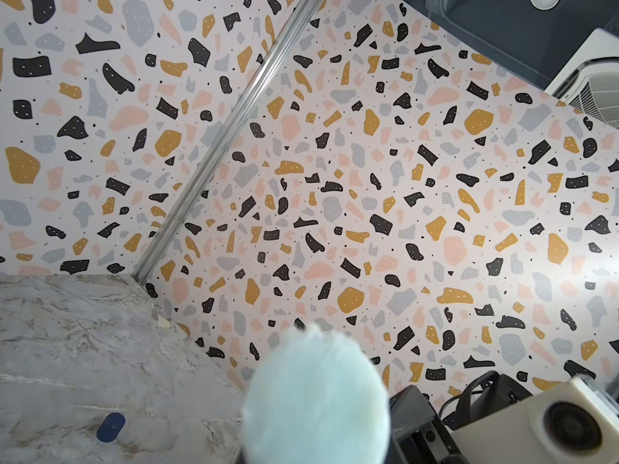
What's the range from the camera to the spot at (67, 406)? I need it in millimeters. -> 410 mm
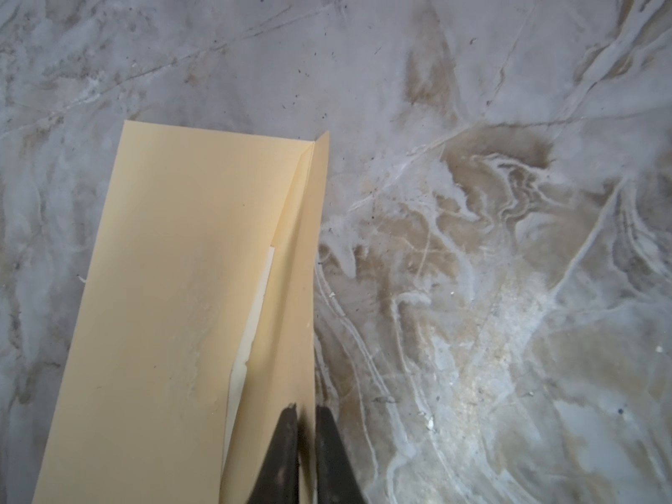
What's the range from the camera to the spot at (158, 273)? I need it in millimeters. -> 136 mm
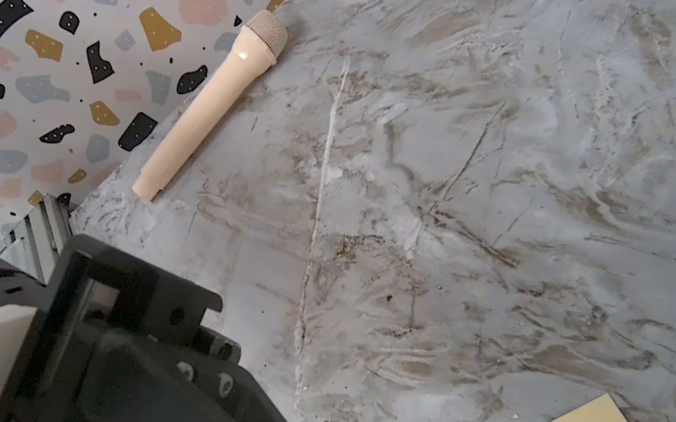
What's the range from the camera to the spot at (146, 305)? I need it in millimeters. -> 152 mm
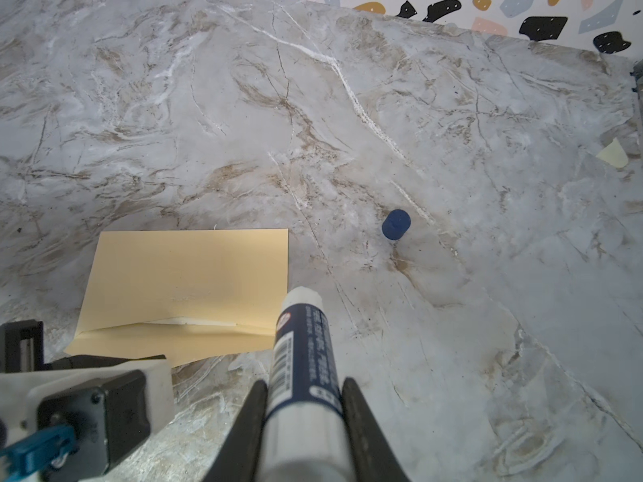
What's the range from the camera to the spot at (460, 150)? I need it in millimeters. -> 357 mm
